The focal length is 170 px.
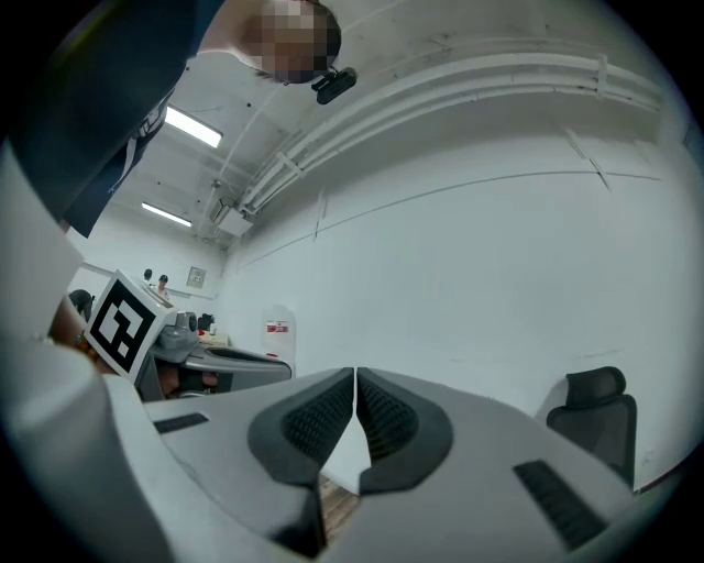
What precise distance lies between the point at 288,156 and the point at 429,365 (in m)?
2.216

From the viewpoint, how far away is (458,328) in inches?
30.66

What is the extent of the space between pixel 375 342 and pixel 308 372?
2.300 ft

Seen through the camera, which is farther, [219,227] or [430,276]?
[219,227]

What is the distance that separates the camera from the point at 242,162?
2.104m

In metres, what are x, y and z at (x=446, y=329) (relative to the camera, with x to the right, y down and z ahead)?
(0.504, 0.247, 0.815)

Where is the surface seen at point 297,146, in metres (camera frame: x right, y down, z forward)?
(-0.559, -1.380, 1.335)

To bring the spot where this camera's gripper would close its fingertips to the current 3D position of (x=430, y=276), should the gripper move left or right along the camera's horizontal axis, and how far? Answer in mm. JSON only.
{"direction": "right", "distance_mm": 475}

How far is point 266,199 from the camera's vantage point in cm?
212.5

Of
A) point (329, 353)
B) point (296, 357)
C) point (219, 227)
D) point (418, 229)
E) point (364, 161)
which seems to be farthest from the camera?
point (219, 227)

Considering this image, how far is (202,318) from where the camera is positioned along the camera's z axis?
11.670ft

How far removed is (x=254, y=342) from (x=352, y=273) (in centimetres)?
175.7

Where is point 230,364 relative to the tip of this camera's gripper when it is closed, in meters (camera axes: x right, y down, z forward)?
(-0.096, 0.015, 0.005)

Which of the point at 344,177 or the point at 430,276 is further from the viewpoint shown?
the point at 344,177

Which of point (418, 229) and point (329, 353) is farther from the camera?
point (329, 353)

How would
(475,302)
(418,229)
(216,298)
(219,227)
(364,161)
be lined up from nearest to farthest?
(475,302)
(418,229)
(364,161)
(219,227)
(216,298)

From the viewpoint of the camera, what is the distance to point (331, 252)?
5.018 ft

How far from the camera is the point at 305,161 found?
1.502 m

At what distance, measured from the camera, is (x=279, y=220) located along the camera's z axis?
2512 mm

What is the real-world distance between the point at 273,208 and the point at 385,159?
7.882 ft

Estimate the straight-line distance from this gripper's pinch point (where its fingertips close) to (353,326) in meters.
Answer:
1.093

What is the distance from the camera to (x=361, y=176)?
5.322 feet

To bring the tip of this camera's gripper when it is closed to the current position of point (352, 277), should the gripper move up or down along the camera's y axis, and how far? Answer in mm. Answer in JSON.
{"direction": "up", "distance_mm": 102}

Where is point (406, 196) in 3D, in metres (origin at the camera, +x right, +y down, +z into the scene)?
(0.428, -0.706, 1.207)

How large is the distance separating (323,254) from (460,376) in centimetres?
143.9

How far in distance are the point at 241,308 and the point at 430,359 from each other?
2.955 meters

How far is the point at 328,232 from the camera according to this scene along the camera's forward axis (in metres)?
1.644
